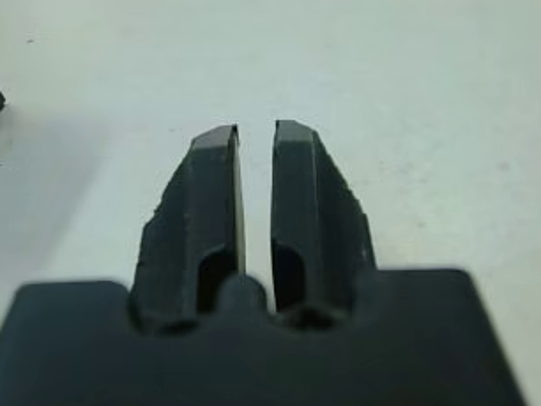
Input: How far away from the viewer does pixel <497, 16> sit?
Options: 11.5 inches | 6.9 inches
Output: 6.9 inches
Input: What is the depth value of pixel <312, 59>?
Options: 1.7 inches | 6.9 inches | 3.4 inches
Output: 6.9 inches
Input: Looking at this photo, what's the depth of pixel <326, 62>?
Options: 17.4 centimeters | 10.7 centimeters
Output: 17.4 centimeters
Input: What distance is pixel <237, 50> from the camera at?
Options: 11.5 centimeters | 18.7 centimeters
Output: 18.7 centimeters
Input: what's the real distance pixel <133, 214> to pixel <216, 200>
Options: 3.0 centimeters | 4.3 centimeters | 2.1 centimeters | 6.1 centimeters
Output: 6.1 centimeters
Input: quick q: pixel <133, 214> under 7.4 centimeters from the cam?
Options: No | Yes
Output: No
